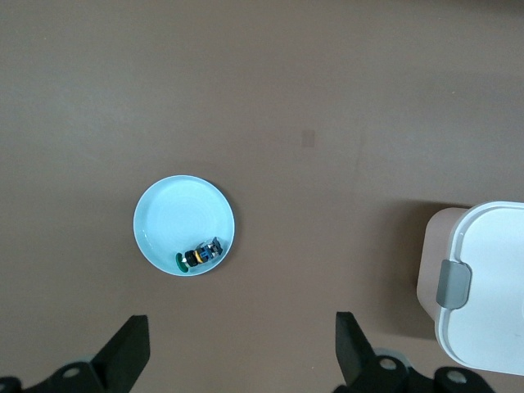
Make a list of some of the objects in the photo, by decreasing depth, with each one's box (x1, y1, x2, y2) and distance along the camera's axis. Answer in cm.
1. light blue plate: [133, 175, 235, 276], 58.5 cm
2. small toy figure: [175, 237, 223, 273], 55.6 cm
3. white plastic container: [418, 201, 524, 375], 42.3 cm

